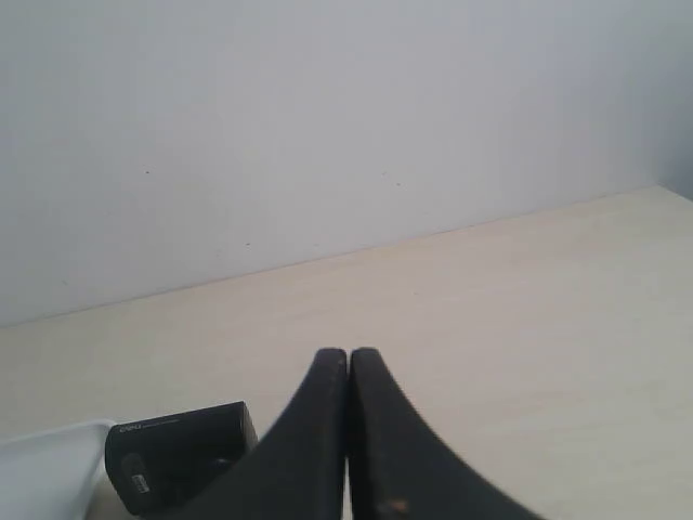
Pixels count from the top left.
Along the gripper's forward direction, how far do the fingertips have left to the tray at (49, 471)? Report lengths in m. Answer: Roughly 0.251 metres.
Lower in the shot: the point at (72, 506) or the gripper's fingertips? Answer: The point at (72, 506).
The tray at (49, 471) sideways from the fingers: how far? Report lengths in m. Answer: 0.243 metres to the left.
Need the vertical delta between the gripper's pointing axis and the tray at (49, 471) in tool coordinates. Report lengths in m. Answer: 0.262 metres down.
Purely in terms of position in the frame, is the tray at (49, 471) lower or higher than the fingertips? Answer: Lower.
